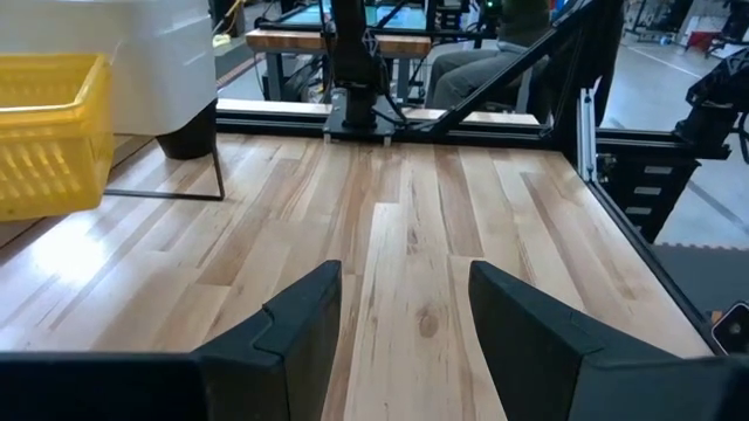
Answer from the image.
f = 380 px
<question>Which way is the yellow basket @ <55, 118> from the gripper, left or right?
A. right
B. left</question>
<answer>B.</answer>
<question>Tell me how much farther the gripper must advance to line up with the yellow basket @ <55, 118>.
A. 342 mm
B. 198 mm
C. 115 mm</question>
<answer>C.</answer>
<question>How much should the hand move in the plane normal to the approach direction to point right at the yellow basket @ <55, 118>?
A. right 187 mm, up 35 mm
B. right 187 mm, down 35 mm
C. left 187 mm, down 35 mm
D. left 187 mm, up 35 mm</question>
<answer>D.</answer>
